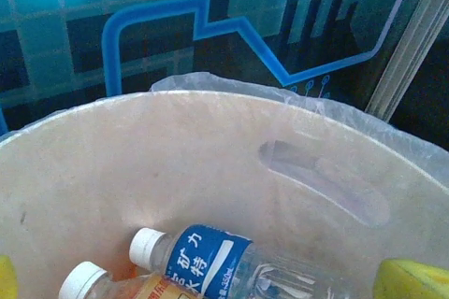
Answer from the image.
If the camera were rotated 180 degrees about its viewing axis, would the thin bag liner at pixel (311, 111) appear to the right of the gripper? Return JSON. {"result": "no"}
If a vertical line is drawn on the image halfway between the blue-labelled bottle at pixel (212, 259) and the thin bag liner at pixel (311, 111), is the thin bag liner at pixel (311, 111) to its right or left? Return JSON. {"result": "right"}
